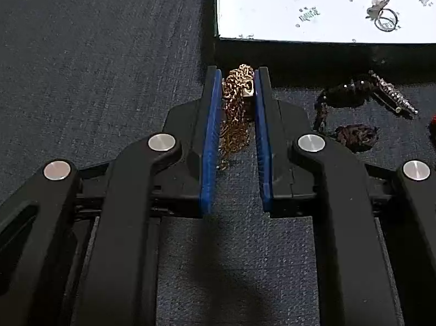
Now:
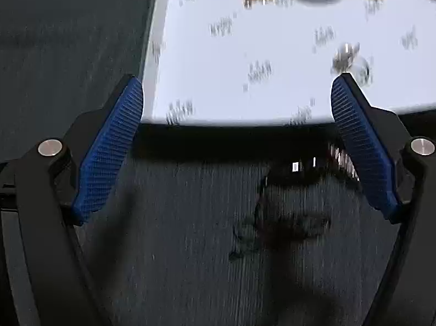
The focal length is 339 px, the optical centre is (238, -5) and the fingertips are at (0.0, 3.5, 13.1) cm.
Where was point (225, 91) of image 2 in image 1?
[281, 26]
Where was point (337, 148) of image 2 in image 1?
[378, 76]
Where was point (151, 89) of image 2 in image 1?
[219, 18]
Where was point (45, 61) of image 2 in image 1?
out of view
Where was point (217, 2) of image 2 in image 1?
out of view
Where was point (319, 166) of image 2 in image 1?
[365, 86]
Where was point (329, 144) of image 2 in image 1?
[371, 72]
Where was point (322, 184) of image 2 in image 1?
[366, 104]
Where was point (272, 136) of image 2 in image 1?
[332, 53]
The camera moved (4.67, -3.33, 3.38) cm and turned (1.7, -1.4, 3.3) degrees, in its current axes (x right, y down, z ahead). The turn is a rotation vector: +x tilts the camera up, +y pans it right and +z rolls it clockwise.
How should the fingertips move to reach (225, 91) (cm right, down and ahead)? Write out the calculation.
In image 1: (281, 26)
Lens distortion: small
Corrected for the turn = (281, 26) rotated by (-1.7, 1.4, -3.3) degrees = (292, 34)
Disparity in x = 292 - 225 = 67 px
Pixels from centre = 292 - 238 = 54 px
Depth = (focal length × move right - pixels from centre × move ahead) / disparity = (339 × 4.67 - 54 × 3.38) / 67 = (1583.13 - 182.52) / 67 = 1400.61 / 67 = 20.9 cm
Right of the camera ≈ -0.8 cm
Down from the camera ≈ 6.1 cm
Offset = (right, down, depth) - fingertips = (-0.8, 6.1, 20.9) - (0.0, 3.5, 13.1) = (-0.8, 2.6, 7.8) cm
Between the fingers? no
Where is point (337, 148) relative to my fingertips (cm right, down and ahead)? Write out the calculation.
In image 1: (378, 76)
Lens distortion: too large to triangulate
Estimated depth ≈ 17.2 cm
Right of the camera ≈ 5.6 cm
Down from the camera ≈ 8.7 cm
Offset = (right, down, depth) - fingertips = (5.6, 8.7, 17.2) - (0.0, 3.5, 13.1) = (5.6, 5.2, 4.1) cm
Between the fingers? no
